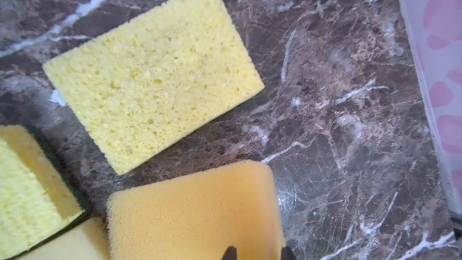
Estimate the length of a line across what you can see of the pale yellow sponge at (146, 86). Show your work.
Real size ≈ 12.2 cm
Edges: (79, 121), (240, 38)
Apparent size = √((240 − 79)² + (121 − 38)²) = 181 px
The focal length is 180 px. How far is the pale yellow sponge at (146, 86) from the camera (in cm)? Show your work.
Depth = focal length × real size ÷ apparent size = 180 × 12.2 ÷ 181 = 12.1 cm
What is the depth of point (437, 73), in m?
0.24
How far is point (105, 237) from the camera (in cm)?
13.8
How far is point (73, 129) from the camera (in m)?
0.13
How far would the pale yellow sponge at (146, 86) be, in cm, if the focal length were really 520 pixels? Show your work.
Depth = focal length × real size ÷ apparent size = 520 × 12.2 ÷ 181 = 35.0 cm
